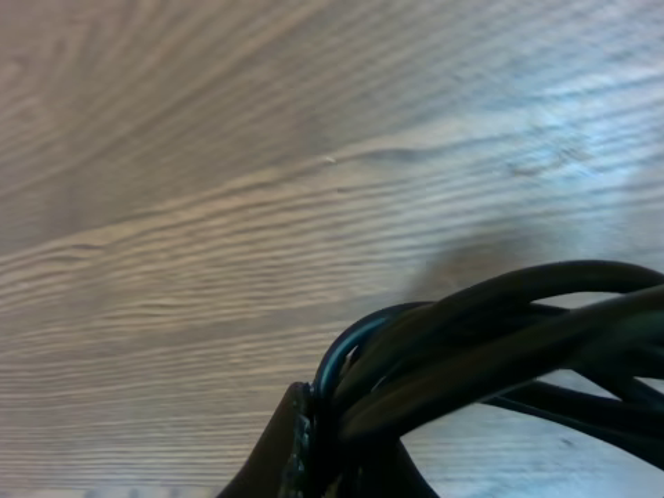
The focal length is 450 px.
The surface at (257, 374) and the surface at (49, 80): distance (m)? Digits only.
0.229

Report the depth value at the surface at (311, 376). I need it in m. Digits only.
0.228

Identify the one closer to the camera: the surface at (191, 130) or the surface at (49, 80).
surface at (191, 130)

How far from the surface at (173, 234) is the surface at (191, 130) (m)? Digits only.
0.059

